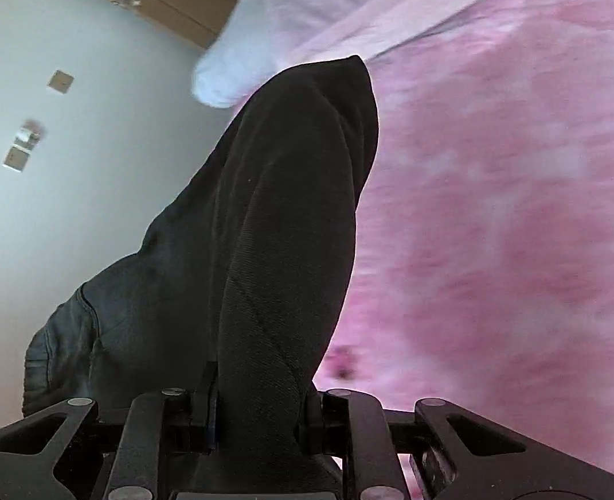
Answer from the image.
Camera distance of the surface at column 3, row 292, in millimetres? 1342 millimetres.
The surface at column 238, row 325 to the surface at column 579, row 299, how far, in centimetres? 33.2 centimetres.
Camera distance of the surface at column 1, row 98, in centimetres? 133.4 centimetres.
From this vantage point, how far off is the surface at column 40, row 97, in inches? 57.0 inches.
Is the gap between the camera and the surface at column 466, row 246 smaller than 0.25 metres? No.
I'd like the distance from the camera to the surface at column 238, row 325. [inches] 4.7 inches.
